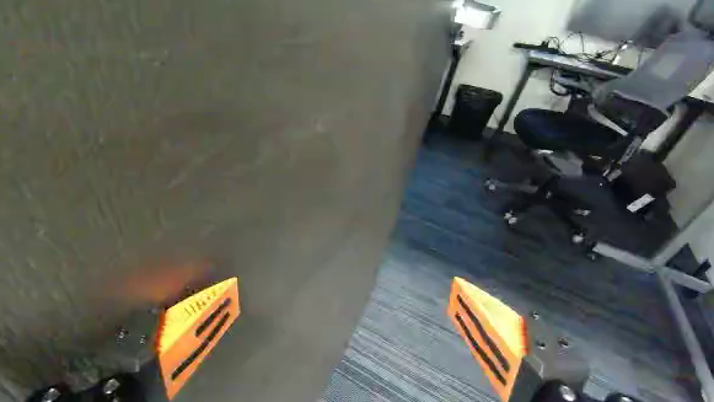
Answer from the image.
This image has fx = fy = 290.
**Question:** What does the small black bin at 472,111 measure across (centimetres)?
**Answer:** Maybe 32.5 cm.

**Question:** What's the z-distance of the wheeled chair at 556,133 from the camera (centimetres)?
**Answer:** Approximately 150.4 cm.

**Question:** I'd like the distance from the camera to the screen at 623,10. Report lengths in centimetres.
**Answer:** The camera is 185.2 cm from the screen at 623,10.

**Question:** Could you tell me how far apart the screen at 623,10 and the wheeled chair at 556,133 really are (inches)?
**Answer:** Just about 49.5 in.

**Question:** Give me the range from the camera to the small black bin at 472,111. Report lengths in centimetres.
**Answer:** I'd say 251.9 cm.

